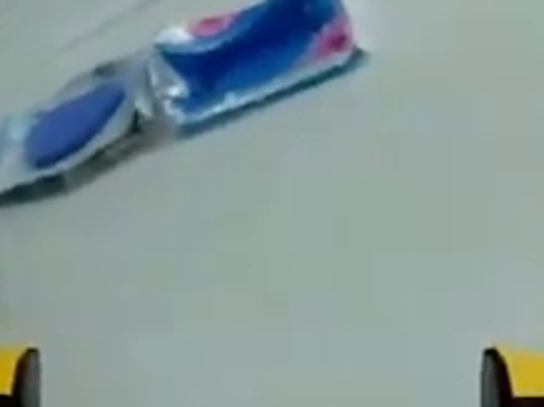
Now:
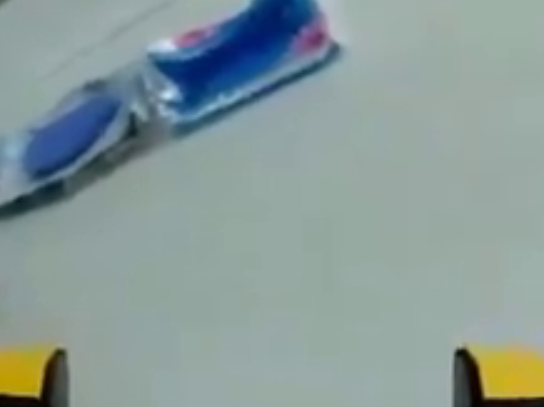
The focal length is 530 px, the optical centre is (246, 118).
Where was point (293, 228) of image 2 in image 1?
[295, 258]
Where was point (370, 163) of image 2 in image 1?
[385, 193]
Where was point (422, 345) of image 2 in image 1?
out of view
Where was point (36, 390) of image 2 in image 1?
on the gripper
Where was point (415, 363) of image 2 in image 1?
out of view
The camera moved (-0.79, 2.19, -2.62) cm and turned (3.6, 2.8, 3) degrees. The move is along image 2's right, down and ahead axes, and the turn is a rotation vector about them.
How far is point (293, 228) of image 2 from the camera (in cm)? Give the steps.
Match in image 1: (295, 258)
Lens distortion: small
With the camera's turn undone = (295, 258) rotated by (-3.6, -2.8, -3) degrees = (278, 292)
Parallax in y = 292 - 228 = 64 px
Pixels from centre = 292 - 118 = 174 px
Depth = (focal length * move down - pixels from centre * move ahead) / parallax = (530 * 2.19 - 174 * (-2.62)) / 64 = (1160.7 - (-455.88)) / 64 = 1616.58 / 64 = 25.3 cm
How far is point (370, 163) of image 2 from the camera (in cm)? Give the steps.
Match in image 1: (385, 193)
Lens distortion: small
With the camera's turn undone = (385, 193) rotated by (-3.6, -2.8, -3) degrees = (364, 219)
Parallax in y = 219 - 163 = 56 px
Pixels from centre = 219 - 118 = 101 px
Depth = (focal length * move down - pixels from centre * move ahead) / parallax = (530 * 2.19 - 101 * (-2.62)) / 56 = (1160.7 - (-264.62)) / 56 = 1425.32 / 56 = 25.5 cm
